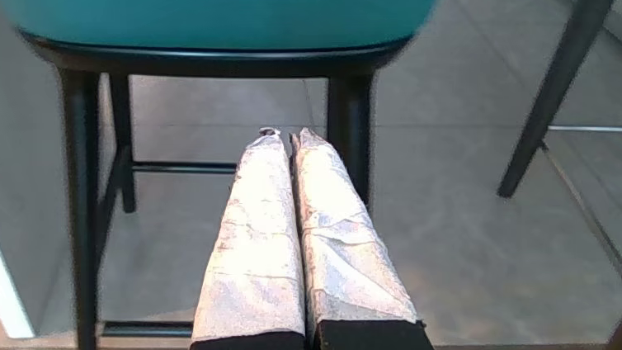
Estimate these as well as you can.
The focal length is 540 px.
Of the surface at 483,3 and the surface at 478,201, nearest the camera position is the surface at 478,201.
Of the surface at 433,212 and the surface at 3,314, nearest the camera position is the surface at 3,314.
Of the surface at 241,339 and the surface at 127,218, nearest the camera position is the surface at 241,339.
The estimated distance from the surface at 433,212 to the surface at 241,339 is 106.0 cm.
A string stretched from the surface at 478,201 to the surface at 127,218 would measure 70.6 cm.
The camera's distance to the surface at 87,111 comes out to 49.9 cm.
